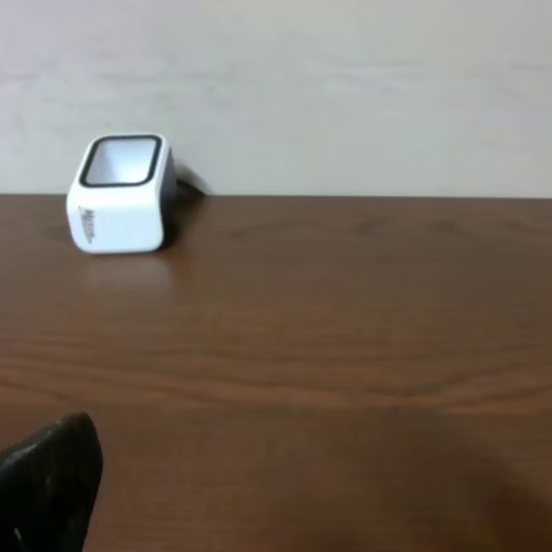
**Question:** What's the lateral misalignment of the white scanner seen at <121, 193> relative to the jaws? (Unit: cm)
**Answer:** 20.2 centimetres to the left

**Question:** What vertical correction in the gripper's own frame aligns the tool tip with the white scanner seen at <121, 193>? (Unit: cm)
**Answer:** 4.8 centimetres down

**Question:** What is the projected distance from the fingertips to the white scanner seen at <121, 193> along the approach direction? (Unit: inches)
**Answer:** approx. 14.2 inches

